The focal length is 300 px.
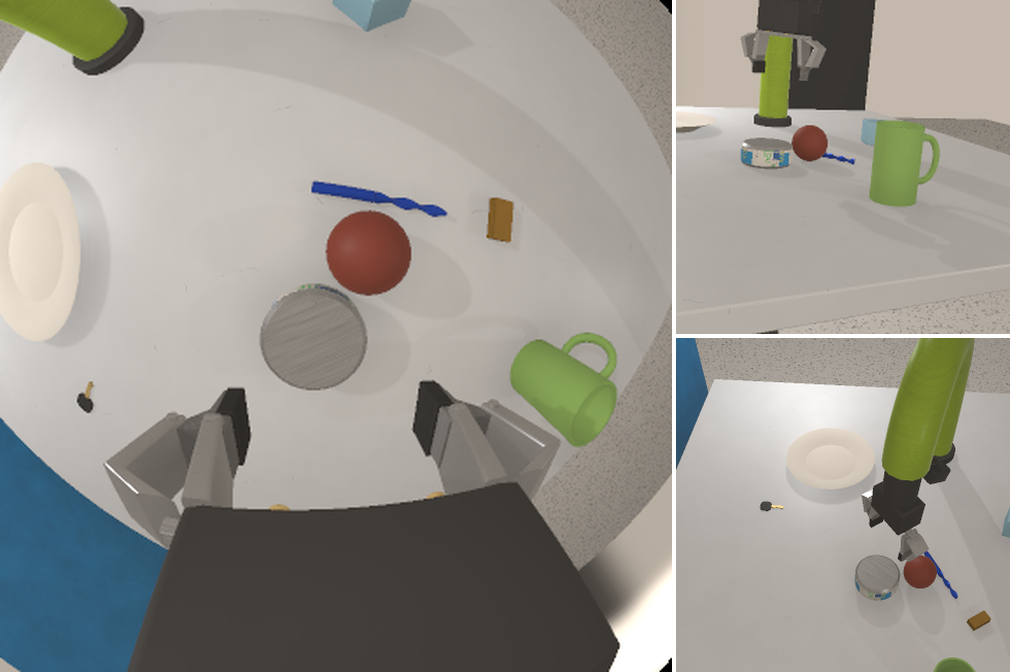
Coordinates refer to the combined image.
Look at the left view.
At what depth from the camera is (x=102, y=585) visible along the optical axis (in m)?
0.253

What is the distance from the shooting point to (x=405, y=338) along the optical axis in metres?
0.273

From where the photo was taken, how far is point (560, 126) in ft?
0.685

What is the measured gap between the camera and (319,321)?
227mm

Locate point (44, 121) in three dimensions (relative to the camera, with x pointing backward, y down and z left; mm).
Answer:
(-164, -254, 329)

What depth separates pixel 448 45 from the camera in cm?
18.3

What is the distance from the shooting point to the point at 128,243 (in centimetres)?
22.7

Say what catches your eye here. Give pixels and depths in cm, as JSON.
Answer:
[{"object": "mug", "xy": [567, 387], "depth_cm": 20.6}, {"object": "ball", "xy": [368, 252], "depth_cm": 18.6}, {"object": "block", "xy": [499, 219], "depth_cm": 23.0}, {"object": "key", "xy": [86, 400], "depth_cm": 27.3}, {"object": "plate", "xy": [33, 250], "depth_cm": 21.0}, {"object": "can", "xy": [314, 336], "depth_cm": 23.0}]

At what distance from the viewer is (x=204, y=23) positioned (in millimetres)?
159

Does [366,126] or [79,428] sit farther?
[79,428]

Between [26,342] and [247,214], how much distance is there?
349mm

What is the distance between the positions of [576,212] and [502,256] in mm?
122

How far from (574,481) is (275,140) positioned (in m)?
2.190

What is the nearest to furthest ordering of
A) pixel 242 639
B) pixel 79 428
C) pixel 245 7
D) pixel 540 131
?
pixel 242 639
pixel 245 7
pixel 540 131
pixel 79 428

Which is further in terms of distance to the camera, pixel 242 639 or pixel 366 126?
pixel 366 126

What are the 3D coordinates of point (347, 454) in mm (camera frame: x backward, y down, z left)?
(-311, 128, -14)

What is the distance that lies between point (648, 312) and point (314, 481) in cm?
54.4

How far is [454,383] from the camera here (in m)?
0.291
